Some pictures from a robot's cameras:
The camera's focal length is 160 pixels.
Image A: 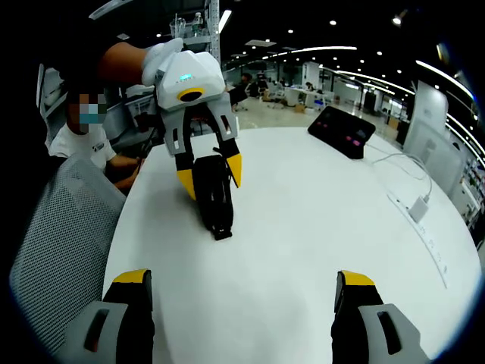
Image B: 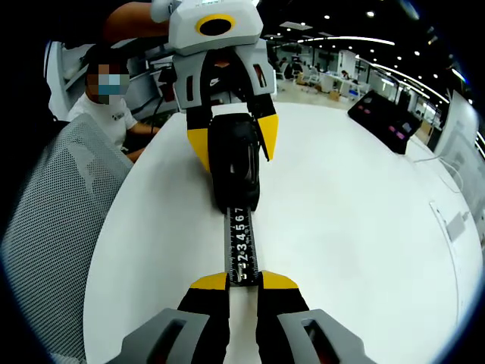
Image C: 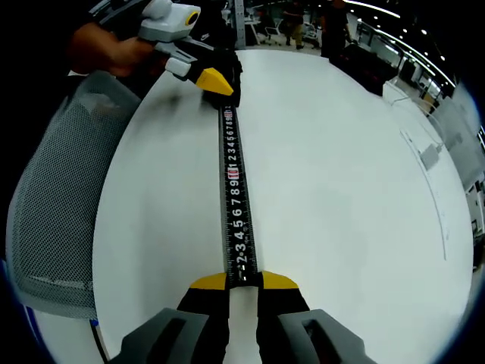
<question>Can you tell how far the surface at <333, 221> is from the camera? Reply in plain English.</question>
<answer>The distance from the camera to the surface at <333, 221> is 14.2 centimeters.</answer>
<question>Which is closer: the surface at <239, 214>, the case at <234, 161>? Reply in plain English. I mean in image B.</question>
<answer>The surface at <239, 214> and the case at <234, 161> differ in depth, and the closer of them is the case at <234, 161>.</answer>
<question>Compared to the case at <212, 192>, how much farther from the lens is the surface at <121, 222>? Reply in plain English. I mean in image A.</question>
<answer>The front-to-back separation from the case at <212, 192> back to the surface at <121, 222> is 3.6 centimeters.</answer>
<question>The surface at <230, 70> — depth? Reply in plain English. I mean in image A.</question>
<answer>The camera depth at the surface at <230, 70> is 428.8 centimeters.</answer>
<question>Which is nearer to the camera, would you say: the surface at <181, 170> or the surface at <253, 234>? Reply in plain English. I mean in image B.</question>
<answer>The nearer to the camera, of the surface at <181, 170> and the surface at <253, 234>, is the surface at <253, 234>.</answer>
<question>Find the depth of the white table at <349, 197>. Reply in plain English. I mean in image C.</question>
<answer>Seen from the camera, the white table at <349, 197> lies at a depth of 15.1 centimeters.</answer>
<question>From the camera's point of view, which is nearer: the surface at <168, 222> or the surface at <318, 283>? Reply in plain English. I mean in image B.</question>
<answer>Between the surface at <168, 222> and the surface at <318, 283>, the one closer to the camera is the surface at <318, 283>.</answer>
